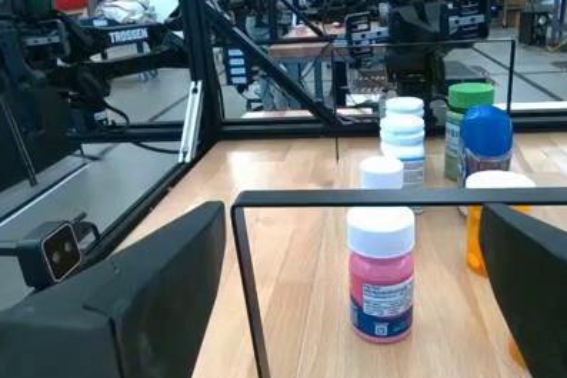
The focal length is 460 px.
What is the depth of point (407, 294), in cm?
27.4
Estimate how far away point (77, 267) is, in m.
0.474
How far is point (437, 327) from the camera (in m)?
0.293
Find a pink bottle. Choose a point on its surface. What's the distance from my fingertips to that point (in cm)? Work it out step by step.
Where the fingertips would meet: at (351, 231), depth ≈ 10.9 cm
Pink bottle: at (380, 226), depth ≈ 25.8 cm
Forward = object depth - fingertip depth = 25.8 - 10.9 = 14.9 cm
Right of the fingertips ≈ 3.1 cm
Down from the fingertips ≈ 2.2 cm
Total distance = sqrt(forward^2 + right^2 + down^2) = sqrt(14.9^2 + 3.1^2 + 2.2^2) = 15.4 cm
